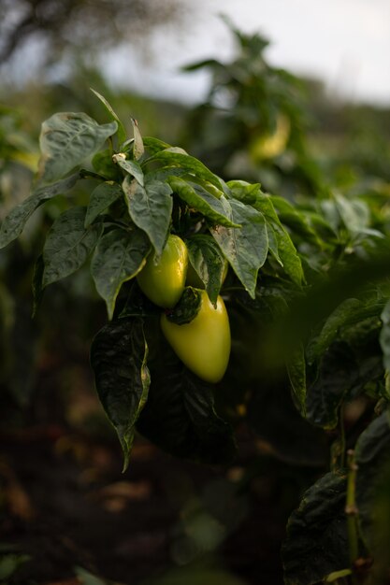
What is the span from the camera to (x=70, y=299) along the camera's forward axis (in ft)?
5.75

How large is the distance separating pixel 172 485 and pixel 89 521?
0.87ft

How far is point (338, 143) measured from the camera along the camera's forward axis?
5344 millimetres

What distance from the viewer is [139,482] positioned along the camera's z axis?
5.52ft

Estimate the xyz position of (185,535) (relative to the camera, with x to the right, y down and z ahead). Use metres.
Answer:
(-0.02, 0.50, 1.28)

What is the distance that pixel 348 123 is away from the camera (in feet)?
20.3

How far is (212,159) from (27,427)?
1036 millimetres

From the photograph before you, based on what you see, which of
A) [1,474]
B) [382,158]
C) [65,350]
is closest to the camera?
[1,474]

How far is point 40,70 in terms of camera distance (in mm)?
2705

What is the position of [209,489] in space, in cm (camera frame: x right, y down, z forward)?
(3, 42, 132)

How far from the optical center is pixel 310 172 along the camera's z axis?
151cm

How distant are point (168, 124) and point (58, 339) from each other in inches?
72.0

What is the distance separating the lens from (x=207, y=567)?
3.59 feet

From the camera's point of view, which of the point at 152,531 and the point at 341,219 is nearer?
the point at 341,219

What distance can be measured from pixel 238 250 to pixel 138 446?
135 centimetres

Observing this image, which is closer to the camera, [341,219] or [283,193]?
[341,219]

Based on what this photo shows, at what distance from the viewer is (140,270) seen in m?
0.65

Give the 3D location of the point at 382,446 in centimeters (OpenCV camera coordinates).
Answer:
(18, 15, 60)

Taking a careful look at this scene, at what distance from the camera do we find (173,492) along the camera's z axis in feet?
5.31

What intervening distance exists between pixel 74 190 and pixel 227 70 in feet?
1.56

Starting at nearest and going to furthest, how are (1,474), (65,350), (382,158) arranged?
(1,474), (65,350), (382,158)

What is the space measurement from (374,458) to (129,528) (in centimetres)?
100

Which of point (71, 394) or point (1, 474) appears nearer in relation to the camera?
point (1, 474)
